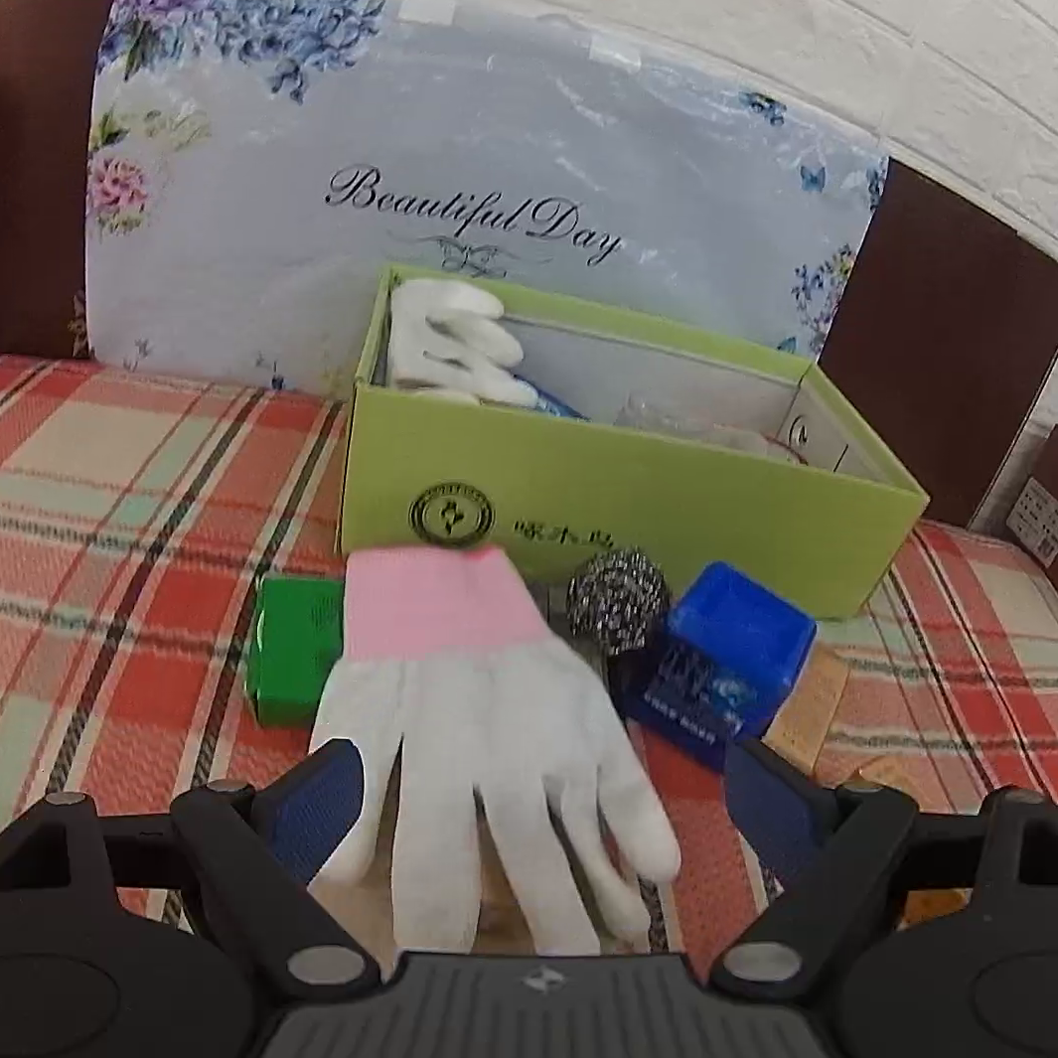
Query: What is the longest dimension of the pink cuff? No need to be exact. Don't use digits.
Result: seven centimetres
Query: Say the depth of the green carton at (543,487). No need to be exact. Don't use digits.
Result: thirty-one centimetres
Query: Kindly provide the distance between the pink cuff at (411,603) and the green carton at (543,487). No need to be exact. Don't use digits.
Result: eight centimetres
